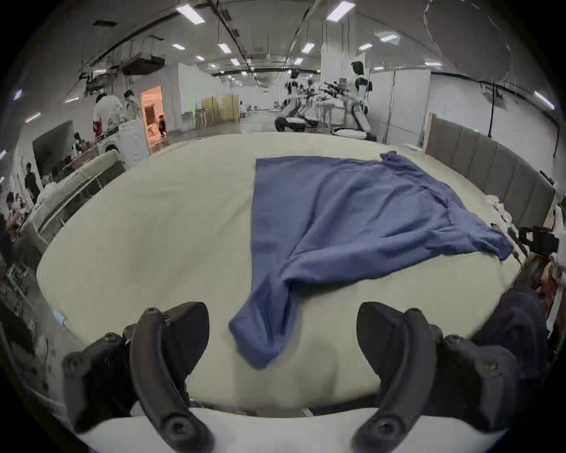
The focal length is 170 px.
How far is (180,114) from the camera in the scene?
469.2 cm

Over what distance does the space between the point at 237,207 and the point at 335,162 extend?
1.013 ft

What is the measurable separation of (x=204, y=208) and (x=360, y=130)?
2878mm

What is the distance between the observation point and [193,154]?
0.582 metres

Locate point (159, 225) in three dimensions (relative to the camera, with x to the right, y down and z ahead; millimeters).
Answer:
(-212, -4, 236)

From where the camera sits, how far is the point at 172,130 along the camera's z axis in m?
5.003

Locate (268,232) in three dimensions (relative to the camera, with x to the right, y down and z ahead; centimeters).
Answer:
(-2.0, 0.8, 22.9)

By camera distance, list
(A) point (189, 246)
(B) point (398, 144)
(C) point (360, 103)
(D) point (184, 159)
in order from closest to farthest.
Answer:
(A) point (189, 246)
(D) point (184, 159)
(C) point (360, 103)
(B) point (398, 144)

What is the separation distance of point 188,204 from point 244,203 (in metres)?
0.113

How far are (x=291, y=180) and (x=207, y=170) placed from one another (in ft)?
0.813

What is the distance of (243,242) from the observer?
21.2 centimetres

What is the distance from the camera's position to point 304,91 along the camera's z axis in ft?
9.520

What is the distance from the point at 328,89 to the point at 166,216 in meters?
2.952

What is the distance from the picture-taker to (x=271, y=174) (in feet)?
1.215

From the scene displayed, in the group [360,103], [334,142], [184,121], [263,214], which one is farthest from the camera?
[184,121]

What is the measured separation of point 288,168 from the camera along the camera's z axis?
1.300 feet

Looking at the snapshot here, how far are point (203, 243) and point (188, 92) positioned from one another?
7.734m

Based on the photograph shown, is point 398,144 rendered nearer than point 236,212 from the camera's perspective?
No

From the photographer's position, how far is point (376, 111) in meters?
2.832

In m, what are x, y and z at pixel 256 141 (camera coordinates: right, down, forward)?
(-0.123, -0.396, 0.704)

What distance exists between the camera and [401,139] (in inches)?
91.06

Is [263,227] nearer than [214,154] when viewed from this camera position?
Yes

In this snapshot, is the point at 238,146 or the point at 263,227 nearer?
the point at 263,227
